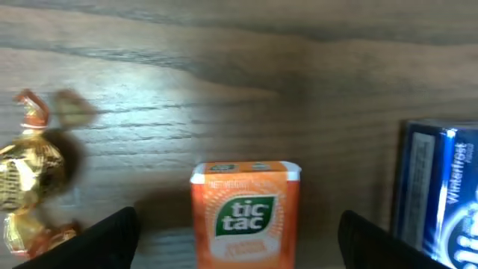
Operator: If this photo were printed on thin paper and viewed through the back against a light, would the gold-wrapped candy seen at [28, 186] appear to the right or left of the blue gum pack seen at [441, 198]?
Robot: right
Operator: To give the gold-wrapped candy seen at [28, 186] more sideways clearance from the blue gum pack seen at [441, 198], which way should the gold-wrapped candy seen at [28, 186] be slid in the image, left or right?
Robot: left
